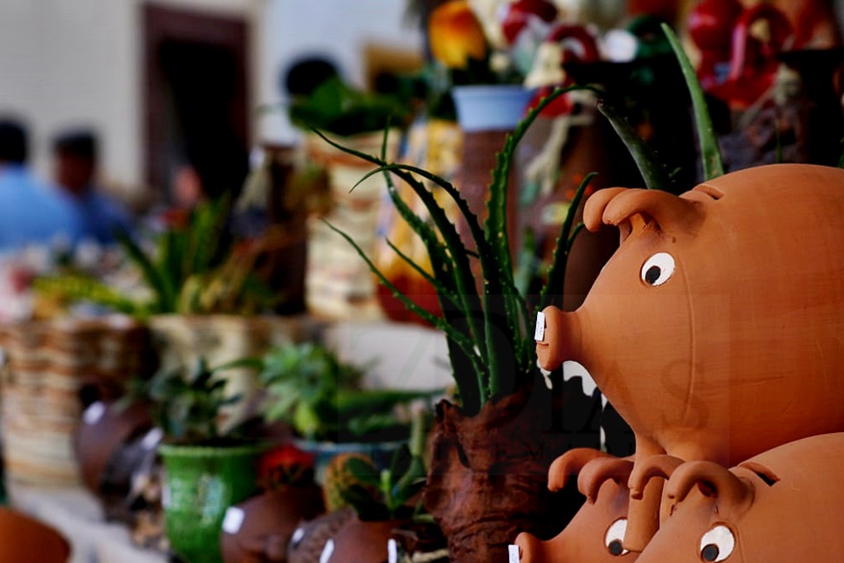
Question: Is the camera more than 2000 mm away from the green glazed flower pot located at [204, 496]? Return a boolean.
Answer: False

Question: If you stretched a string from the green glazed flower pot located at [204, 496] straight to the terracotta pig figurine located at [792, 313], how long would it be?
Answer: About 610 mm, straight-line.

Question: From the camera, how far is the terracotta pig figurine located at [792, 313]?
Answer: Around 912 mm.

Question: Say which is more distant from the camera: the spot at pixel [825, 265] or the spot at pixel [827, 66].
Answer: The spot at pixel [827, 66] is the more distant one.

